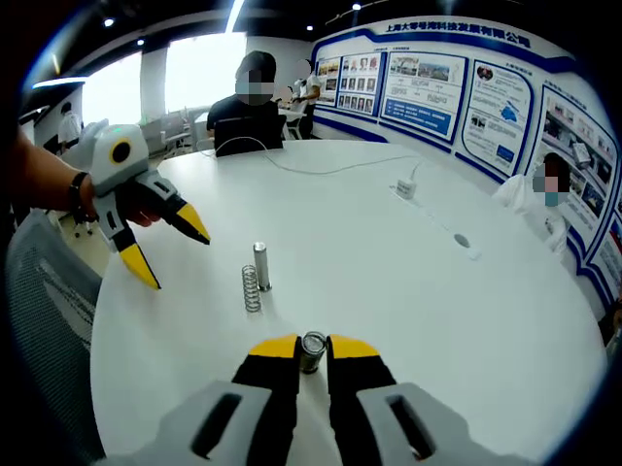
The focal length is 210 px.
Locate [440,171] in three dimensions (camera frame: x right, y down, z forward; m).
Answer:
(0.530, -0.288, 0.706)

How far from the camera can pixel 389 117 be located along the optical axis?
7.492 feet

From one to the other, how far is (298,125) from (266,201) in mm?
2161

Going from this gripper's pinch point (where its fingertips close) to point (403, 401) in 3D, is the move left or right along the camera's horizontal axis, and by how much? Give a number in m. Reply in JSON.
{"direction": "right", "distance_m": 0.024}

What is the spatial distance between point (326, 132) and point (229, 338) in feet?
14.264

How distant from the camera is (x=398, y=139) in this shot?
2.290m

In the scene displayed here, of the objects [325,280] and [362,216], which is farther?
[362,216]

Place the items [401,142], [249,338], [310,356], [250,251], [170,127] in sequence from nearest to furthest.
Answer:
[310,356] < [249,338] < [250,251] < [401,142] < [170,127]

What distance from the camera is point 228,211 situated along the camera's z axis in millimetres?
321

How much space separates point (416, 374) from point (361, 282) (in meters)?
0.123

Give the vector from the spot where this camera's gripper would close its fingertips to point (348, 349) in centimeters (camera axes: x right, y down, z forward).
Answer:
(1.2, -1.1, -4.1)

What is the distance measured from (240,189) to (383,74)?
2951 millimetres

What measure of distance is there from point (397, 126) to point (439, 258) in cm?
262.5

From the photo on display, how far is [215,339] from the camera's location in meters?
0.157

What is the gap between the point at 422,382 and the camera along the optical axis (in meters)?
0.136

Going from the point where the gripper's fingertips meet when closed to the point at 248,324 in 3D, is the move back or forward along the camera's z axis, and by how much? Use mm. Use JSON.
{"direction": "forward", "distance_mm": 49}

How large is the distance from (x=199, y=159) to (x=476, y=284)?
760mm

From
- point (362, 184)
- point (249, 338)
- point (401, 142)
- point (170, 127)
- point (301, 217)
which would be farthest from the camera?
point (170, 127)

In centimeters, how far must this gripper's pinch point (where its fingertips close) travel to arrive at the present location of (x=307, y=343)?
1.4

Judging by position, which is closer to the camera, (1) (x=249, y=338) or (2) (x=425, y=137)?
(1) (x=249, y=338)

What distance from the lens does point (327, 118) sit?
3621mm

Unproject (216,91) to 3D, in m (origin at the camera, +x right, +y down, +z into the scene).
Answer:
(-2.022, -3.057, 3.030)

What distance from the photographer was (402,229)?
32.5 cm

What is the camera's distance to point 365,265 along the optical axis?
25.2 centimetres

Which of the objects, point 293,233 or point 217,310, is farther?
point 293,233

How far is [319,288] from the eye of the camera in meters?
0.218

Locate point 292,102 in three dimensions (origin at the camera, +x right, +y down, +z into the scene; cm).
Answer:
(-27.1, -167.3, 207.2)
